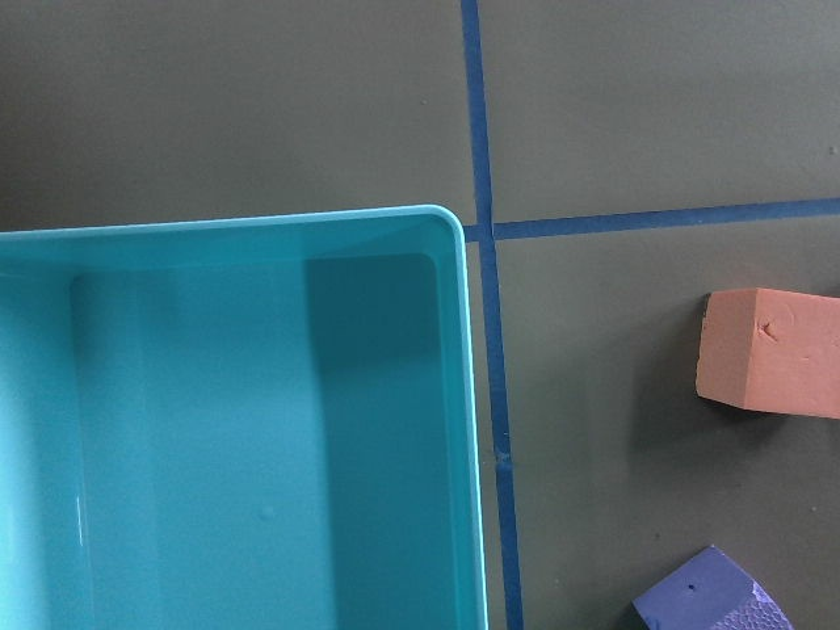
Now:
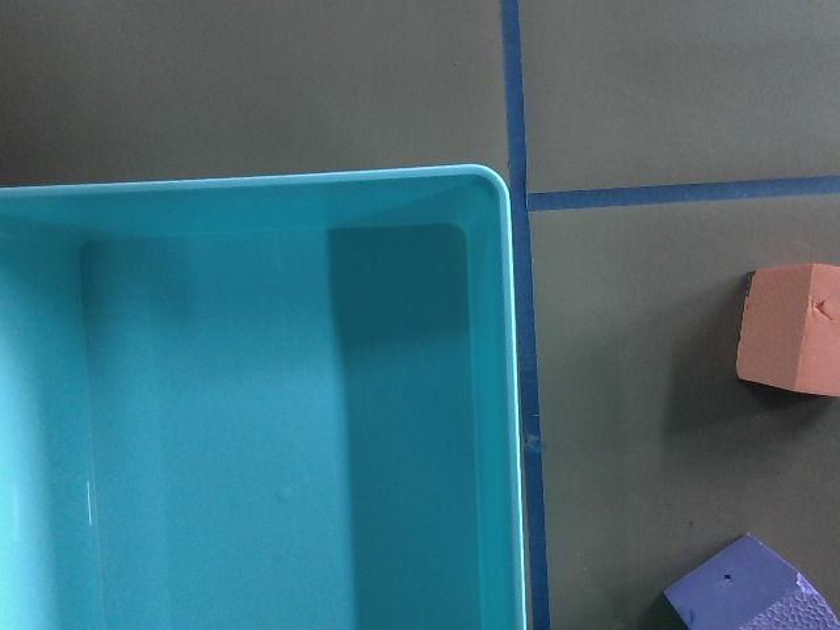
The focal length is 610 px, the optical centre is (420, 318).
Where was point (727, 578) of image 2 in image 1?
[691, 588]
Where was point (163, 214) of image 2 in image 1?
[147, 251]
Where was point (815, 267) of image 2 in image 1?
[760, 291]
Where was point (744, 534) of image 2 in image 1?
[708, 546]
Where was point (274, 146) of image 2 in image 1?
[255, 182]
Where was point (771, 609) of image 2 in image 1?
[728, 617]
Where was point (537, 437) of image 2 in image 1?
[508, 455]
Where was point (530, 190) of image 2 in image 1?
[496, 221]
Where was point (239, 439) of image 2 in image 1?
[223, 460]
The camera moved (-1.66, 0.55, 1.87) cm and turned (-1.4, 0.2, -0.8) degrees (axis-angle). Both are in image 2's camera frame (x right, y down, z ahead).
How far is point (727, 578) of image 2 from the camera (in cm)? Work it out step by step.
Same point in image 1: (691, 588)
Lens distortion: small
With the camera's turn undone = (691, 588) rotated by (1.4, -0.2, 0.8) degrees = (682, 574)
Shift in x = 682 − 727 = -45 px
Pixels from centre = 682 − 420 = 262 px
Depth = (focal length × move right − pixels from centre × move ahead) / shift = (610 × (-1.66) − 262 × 1.87) / (-45) = (-1012.6 − 489.94) / (-45) = -1502.54 / (-45) = 33.4 cm
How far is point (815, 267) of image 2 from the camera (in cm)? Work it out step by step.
Same point in image 1: (760, 291)
Lens distortion: small
With the camera's turn undone = (760, 291) rotated by (1.4, -0.2, 0.8) degrees = (758, 281)
Shift in x = 758 − 815 = -57 px
Pixels from centre = 758 − 420 = 338 px
Depth = (focal length × move right − pixels from centre × move ahead) / shift = (610 × (-1.66) − 338 × 1.87) / (-57) = (-1012.6 − 632.06) / (-57) = -1644.66 / (-57) = 28.9 cm
